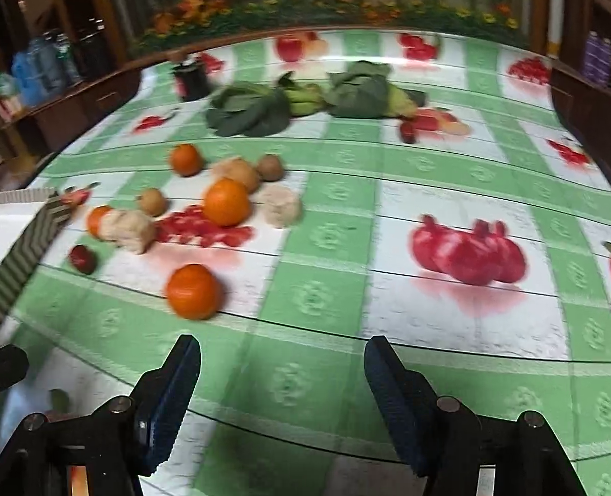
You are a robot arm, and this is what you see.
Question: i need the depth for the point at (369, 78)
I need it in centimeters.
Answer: Approx. 31.4 centimeters.

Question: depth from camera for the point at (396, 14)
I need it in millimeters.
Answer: Approx. 926 millimeters.

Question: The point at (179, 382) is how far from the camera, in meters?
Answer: Approx. 0.083 meters.

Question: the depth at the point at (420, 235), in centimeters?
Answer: Approx. 20.8 centimeters.

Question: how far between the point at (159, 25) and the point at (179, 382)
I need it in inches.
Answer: Approx. 60.4 inches.

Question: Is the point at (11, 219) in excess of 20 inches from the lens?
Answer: Nope.

